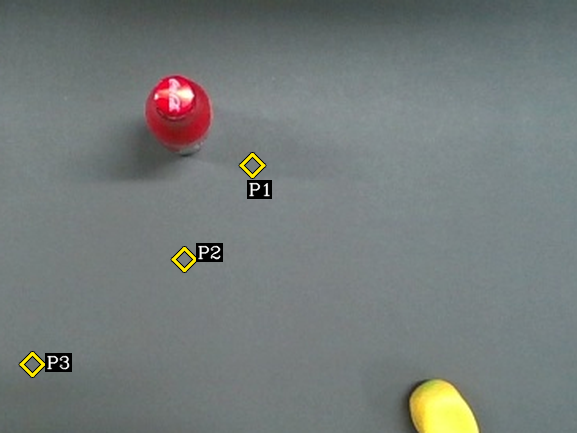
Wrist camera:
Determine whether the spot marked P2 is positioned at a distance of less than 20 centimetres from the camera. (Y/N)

N

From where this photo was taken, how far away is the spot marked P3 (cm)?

56.9 centimetres

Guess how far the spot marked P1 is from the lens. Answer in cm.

60.2 centimetres

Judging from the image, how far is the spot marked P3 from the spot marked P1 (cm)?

29.3 centimetres

